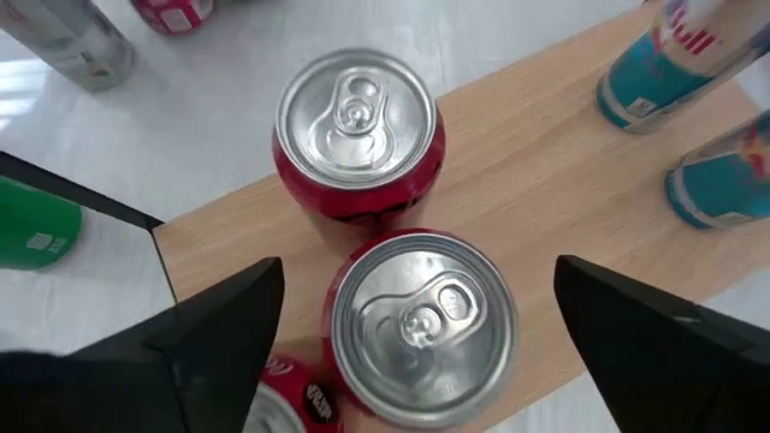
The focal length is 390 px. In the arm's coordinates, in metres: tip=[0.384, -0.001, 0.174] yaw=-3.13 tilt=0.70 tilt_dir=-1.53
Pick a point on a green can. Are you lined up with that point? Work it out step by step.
Green can: at (41, 218)
Spot straight below the gripper: (419, 289)
Offset right in the image ≈ -0.236 m
Offset up in the image ≈ 0.062 m
Image right, in the arm's axes = (cos(yaw), sin(yaw)) = (cos(-3.13), sin(-3.13)) = (-1.000, -0.012)
Image up, in the arm's axes = (-sin(yaw), cos(yaw)) = (0.012, -1.000)
Move = offset right × image right + offset up × image up = -0.236 × (-1.000, -0.012) + 0.062 × (0.012, -1.000) = (0.237, -0.059) m
New position = tip + move = (0.384, -0.001) + (0.237, -0.059) = (0.621, -0.060) m
Distance to move = √(0.237² + (-0.059)²) = 0.244 m
Lined up (within 0.02 m)? 0.244 ≥ 0.02, so no
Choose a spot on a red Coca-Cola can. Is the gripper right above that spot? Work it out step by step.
Red Coca-Cola can: at (292, 404)
Spot straight below the gripper: (419, 289)
Offset right in the image ≈ -0.037 m
Offset up in the image ≈ -0.034 m
Image right, in the arm's axes = (cos(yaw), sin(yaw)) = (cos(-3.13), sin(-3.13)) = (-1.000, -0.012)
Image up, in the arm's axes = (-sin(yaw), cos(yaw)) = (0.012, -1.000)
Move = offset right × image right + offset up × image up = -0.037 × (-1.000, -0.012) + (-0.034) × (0.012, -1.000) = (0.037, 0.034) m
New position = tip + move = (0.384, -0.001) + (0.037, 0.034) = (0.421, 0.033) m
Distance to move = √(0.037² + 0.034²) = 0.050 m
Lined up (within 0.02 m)? 0.050 ≥ 0.02, so no
